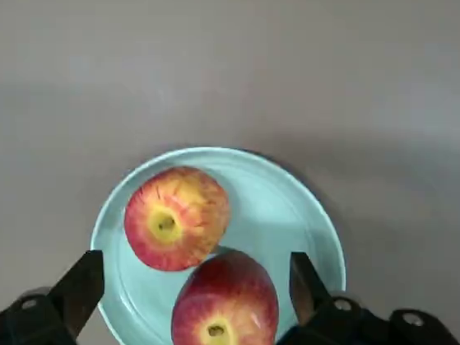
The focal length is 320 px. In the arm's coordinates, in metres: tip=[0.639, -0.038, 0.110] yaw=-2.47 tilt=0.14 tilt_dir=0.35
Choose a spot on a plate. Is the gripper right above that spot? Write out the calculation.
Plate: pixel (137, 313)
Going straight down, the gripper lands at: (214, 225)
Error right in the picture ≈ -0.075 m
Error up in the picture ≈ -0.095 m
Picture right, in the arm's axes = (cos(yaw), sin(yaw)) = (cos(-2.47), sin(-2.47)) = (-0.783, -0.622)
Picture up, in the arm's axes = (-sin(yaw), cos(yaw)) = (0.622, -0.783)
Move = error right × picture right + error up × picture up = -0.075 × (-0.783, -0.622) + (-0.095) × (0.622, -0.783) = (0.000, 0.121) m
Goal = tip + move = (0.639, -0.038) + (0.000, 0.121) = (0.639, 0.083) m
Length of the move = √(0.000² + 0.121²) = 0.121 m
Lined up (within 0.02 m)? 0.121 ≥ 0.02, so no
